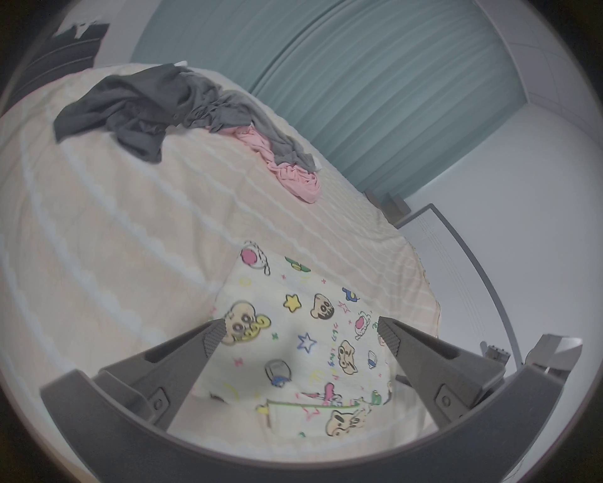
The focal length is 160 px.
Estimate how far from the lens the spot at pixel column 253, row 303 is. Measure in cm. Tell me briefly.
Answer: It's roughly 16.0 cm from the lens.
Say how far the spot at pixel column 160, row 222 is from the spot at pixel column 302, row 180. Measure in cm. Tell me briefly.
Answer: Around 35.0 cm, point to point.
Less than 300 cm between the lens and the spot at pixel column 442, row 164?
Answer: yes
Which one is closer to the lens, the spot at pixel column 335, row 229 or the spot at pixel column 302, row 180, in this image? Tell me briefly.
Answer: the spot at pixel column 302, row 180
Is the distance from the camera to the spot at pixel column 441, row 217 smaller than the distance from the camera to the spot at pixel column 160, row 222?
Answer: no
